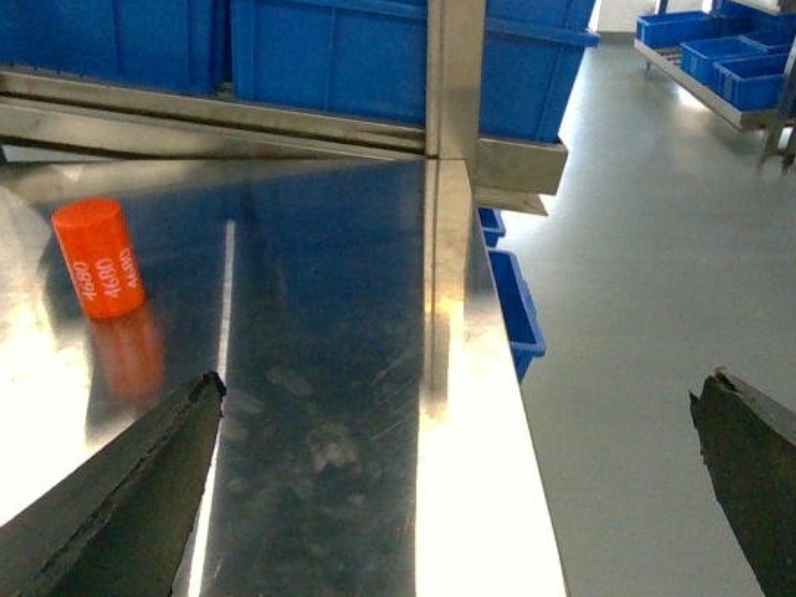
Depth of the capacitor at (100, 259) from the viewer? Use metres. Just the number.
0.433
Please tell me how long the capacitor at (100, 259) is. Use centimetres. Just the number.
9.2
